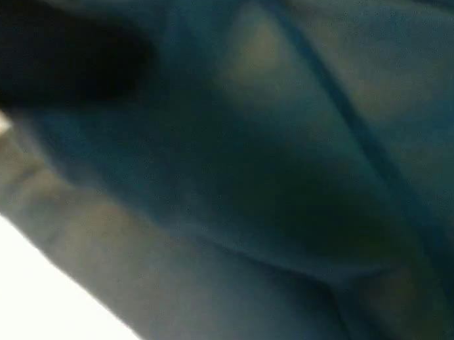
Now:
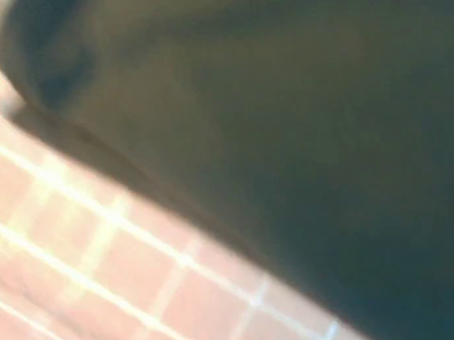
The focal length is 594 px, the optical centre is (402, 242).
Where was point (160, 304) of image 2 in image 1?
out of view
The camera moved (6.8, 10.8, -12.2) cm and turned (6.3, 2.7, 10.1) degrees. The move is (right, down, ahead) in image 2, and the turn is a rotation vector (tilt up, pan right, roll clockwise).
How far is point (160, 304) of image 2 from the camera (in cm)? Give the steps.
Match in image 1: out of view, so can't triangulate
Depth by eye ≈ 34.7 cm
